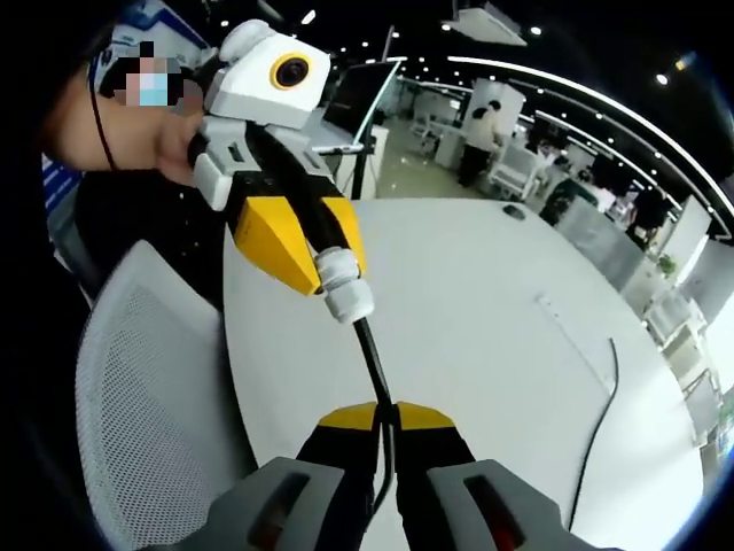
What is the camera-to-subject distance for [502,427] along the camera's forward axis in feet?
0.815

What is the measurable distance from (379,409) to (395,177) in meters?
3.038

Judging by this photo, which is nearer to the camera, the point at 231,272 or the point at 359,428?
the point at 359,428

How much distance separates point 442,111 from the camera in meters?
4.107

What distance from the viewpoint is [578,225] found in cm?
77.0

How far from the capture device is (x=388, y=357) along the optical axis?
30.6cm

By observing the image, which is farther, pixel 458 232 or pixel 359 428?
pixel 458 232

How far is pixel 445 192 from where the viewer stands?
9.057 ft

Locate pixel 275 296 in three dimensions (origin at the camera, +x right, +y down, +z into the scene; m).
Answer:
(-0.153, 0.017, 0.343)

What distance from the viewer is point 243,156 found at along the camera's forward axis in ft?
0.327

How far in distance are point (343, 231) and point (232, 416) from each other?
0.255 metres

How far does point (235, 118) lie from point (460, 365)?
14.32 inches

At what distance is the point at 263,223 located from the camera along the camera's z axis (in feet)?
0.289

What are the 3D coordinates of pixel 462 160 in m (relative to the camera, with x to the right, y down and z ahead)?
(1.213, -1.777, 2.975)

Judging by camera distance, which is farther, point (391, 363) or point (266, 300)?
point (266, 300)

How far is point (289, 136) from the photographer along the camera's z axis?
14.2 cm
